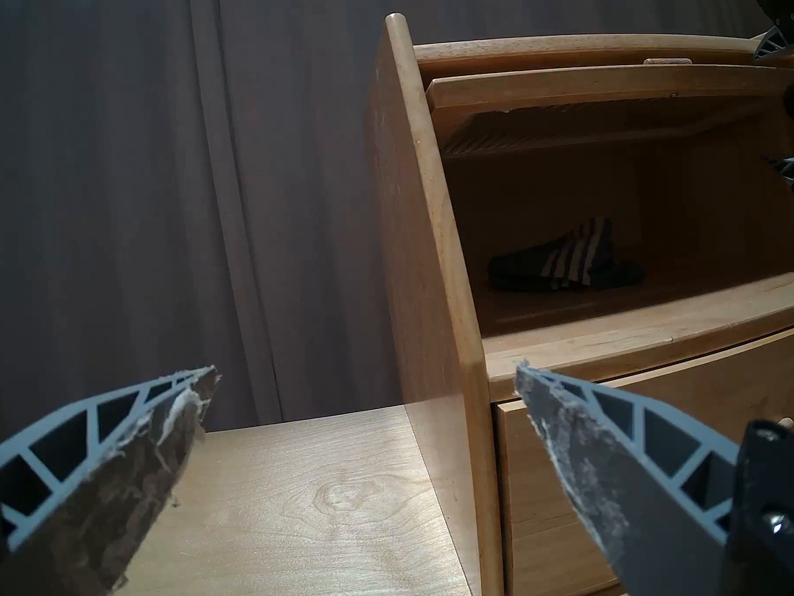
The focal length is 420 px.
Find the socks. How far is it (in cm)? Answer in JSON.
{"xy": [564, 266], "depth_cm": 37.8}
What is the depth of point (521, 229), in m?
0.587
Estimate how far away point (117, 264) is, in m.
0.992
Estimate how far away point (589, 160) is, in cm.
59.6
